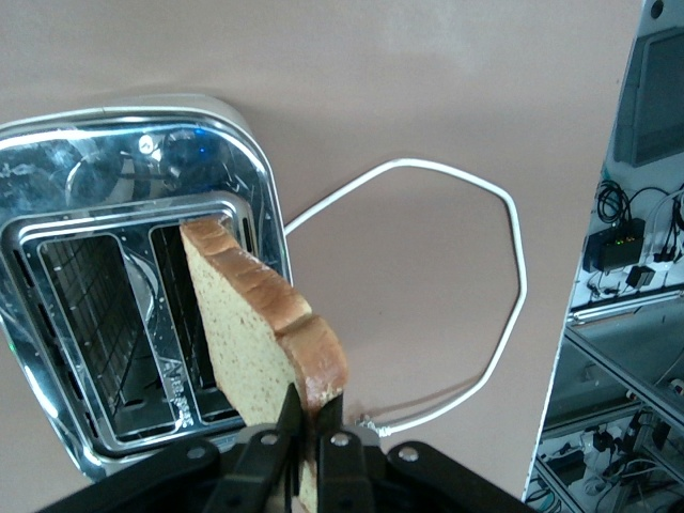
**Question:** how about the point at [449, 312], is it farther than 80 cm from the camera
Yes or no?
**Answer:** No

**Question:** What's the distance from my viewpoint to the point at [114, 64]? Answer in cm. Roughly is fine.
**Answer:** Its depth is about 33 cm.

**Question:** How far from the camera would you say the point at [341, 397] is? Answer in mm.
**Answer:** Depth: 149 mm.

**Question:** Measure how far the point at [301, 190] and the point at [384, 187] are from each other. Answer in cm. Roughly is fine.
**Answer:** Estimated: 9 cm.

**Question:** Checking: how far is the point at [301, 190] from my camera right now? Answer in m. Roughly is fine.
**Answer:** Close to 0.41 m.

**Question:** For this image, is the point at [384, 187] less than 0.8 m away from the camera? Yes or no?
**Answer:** Yes

